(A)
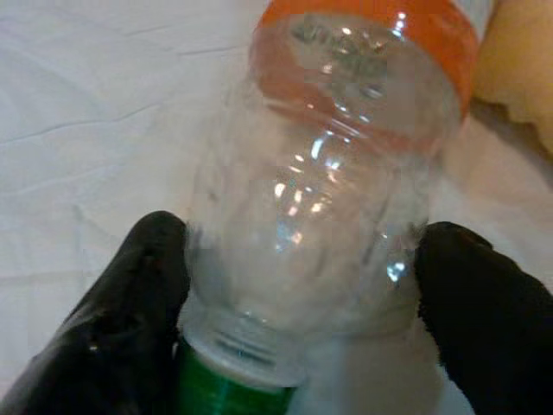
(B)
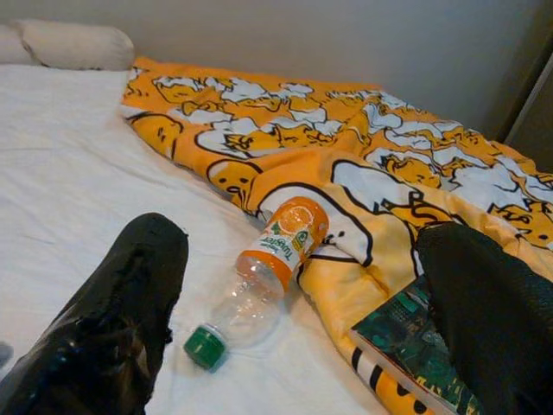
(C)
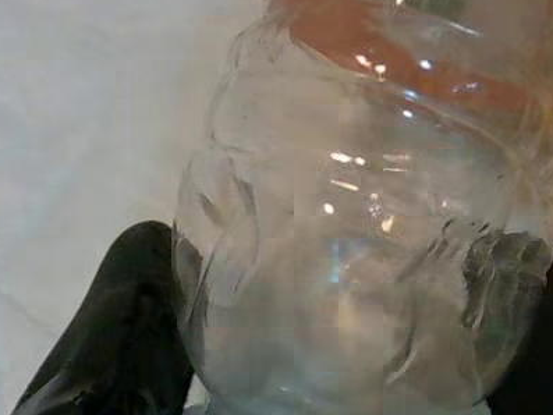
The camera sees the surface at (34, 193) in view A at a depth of 4.9 inches.
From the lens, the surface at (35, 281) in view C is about 5.4 inches away.
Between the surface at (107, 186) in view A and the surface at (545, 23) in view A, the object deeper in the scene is the surface at (107, 186) in view A.
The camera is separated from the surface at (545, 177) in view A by 3.9 inches.
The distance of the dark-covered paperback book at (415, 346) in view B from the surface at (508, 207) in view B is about 15.6 inches.
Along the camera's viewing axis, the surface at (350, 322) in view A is 3.4 inches out.
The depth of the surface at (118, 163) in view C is 6.0 inches.
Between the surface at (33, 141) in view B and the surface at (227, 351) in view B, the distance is 20.2 inches.
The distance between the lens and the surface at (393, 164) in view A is 3.5 inches.
